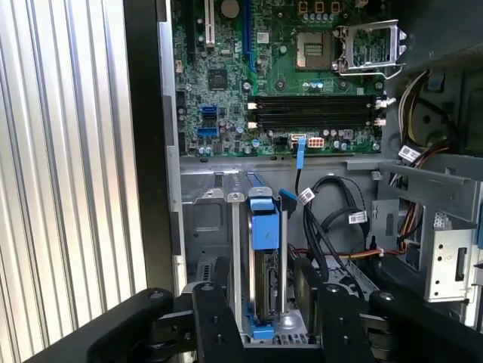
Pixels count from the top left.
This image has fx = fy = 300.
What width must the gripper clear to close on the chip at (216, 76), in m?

A gripper closing on the chip at (216, 76) needs an opening of about 0.021 metres.

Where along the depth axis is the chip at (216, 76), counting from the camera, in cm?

The chip at (216, 76) sits 33.5 centimetres from the camera.

